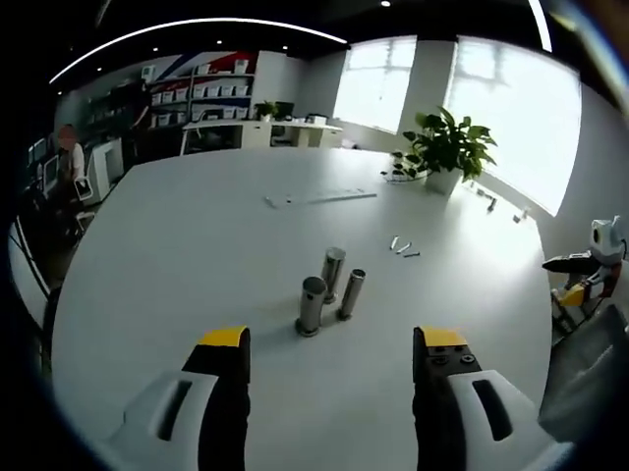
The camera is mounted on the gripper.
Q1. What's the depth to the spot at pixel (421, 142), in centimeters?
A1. 66 centimeters

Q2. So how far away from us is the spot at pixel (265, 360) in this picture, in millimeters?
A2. 156 millimeters

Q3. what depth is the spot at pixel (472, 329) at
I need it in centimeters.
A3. 21 centimeters

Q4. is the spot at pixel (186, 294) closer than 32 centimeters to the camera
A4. yes

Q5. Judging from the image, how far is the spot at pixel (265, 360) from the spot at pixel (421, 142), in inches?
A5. 32 inches

